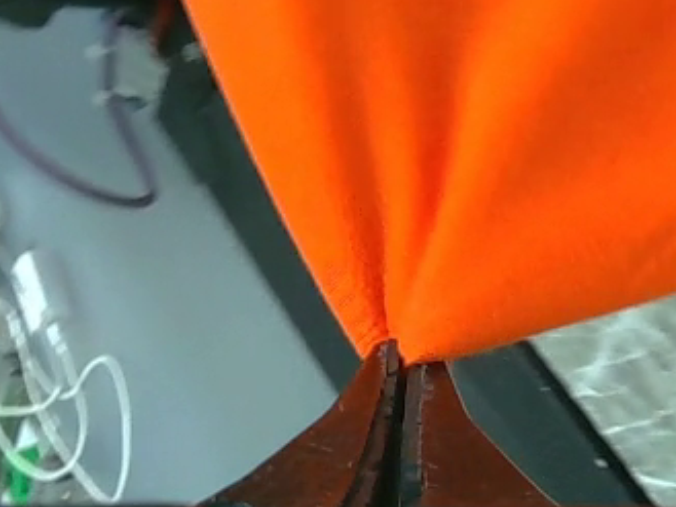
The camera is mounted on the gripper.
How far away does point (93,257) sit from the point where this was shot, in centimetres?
Looks like 65.2 cm.
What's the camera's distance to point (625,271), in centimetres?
14.4 cm.
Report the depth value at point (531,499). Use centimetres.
About 7.3 cm.
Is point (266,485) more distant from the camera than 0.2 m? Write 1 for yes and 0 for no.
0
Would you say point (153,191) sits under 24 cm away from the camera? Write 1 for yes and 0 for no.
0
